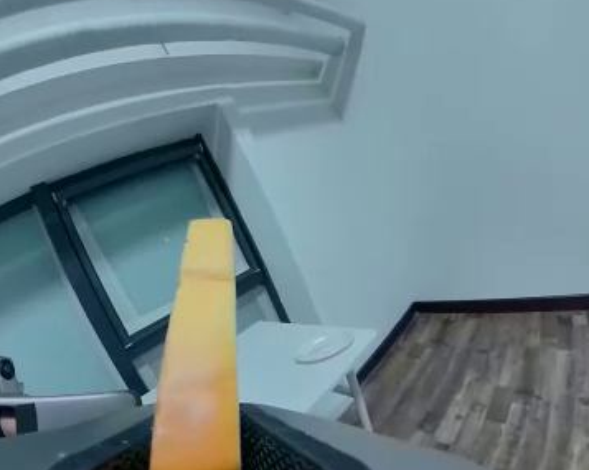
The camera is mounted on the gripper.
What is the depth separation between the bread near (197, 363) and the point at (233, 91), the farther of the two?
1.27 m
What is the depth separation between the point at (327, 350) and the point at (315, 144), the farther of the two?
0.99 m
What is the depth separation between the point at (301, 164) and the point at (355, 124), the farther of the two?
0.37 m
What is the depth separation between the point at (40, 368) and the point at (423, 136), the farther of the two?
0.97 m
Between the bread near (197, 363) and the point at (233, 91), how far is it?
1.55 m
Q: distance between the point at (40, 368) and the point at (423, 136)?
2.44 m
